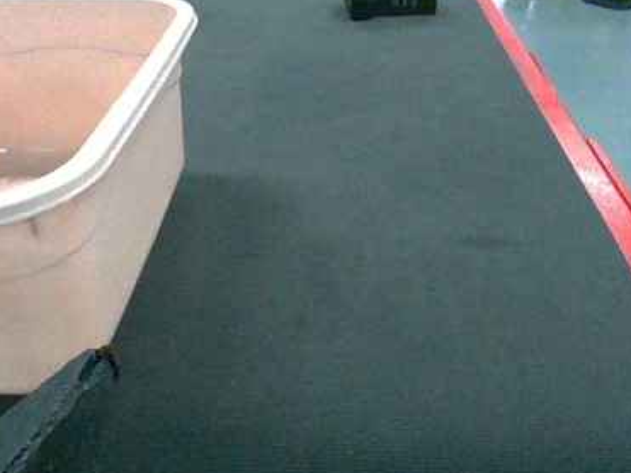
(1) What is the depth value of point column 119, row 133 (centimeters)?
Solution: About 34.1 centimetres.
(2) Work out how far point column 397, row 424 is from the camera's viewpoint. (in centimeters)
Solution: Estimated at 38.3 centimetres.
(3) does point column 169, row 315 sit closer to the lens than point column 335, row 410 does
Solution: nope
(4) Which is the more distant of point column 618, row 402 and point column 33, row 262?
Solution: My answer is point column 618, row 402.
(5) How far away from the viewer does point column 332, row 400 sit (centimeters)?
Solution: Maybe 39.4 centimetres.
